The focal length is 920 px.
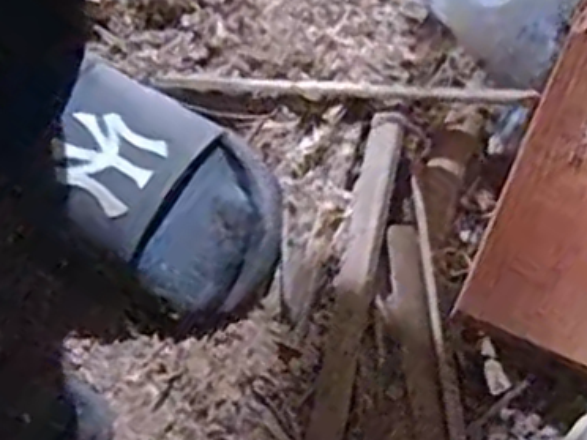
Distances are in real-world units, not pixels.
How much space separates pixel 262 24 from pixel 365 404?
25.7 centimetres

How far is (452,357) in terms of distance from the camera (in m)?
0.47

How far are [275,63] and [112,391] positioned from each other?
221 millimetres

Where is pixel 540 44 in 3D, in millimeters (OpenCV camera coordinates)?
(142, -101, 528)

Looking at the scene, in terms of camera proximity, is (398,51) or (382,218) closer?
(382,218)

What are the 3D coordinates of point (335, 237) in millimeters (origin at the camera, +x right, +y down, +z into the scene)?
(24, 10, 519)

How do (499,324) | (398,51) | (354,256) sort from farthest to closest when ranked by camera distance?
1. (398,51)
2. (354,256)
3. (499,324)

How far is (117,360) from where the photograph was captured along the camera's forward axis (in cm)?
52.1

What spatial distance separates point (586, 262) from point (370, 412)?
13.6 cm

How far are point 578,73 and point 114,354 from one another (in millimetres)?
298

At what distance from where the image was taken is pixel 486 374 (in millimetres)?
483

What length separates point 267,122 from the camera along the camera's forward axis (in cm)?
56.1

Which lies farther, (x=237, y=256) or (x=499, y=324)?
(x=237, y=256)

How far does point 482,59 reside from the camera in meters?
0.55

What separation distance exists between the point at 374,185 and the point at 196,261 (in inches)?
4.29

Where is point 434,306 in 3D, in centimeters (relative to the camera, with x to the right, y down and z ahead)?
(7.5, 4.6, 48.3)

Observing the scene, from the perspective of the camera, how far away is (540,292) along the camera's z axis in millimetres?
457

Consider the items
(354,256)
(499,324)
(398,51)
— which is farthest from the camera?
(398,51)

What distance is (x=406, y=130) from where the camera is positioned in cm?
52.8

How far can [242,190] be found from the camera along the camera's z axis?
53.3cm

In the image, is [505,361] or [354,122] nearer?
[505,361]

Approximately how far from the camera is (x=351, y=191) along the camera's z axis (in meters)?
0.53

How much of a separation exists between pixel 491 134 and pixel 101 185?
0.737 feet
